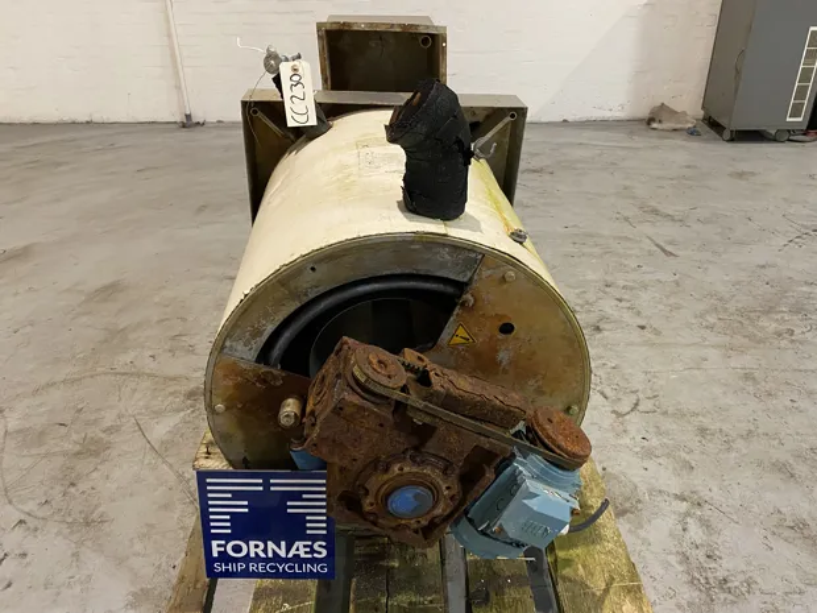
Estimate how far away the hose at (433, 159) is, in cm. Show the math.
Endpoints: (418, 86), (455, 219)
Physical span ≈ 19.0 cm
Apparent span = √((455 − 418)² + (219 − 86)²) = 138 px
Focal length ≈ 610 px
Depth = focal length × physical span / apparent span = 610 × 19.0 / 138 = 84.0 cm
